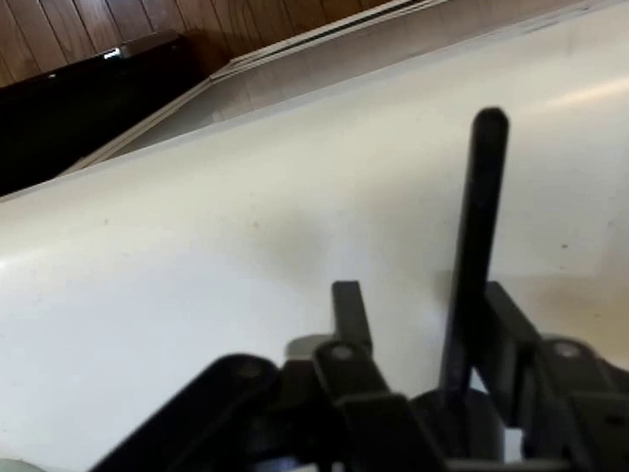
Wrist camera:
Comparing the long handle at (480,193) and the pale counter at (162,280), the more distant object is the pale counter.
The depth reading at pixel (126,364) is 20.4cm.
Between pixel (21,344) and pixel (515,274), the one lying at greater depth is pixel (21,344).
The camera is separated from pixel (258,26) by 105.8cm.
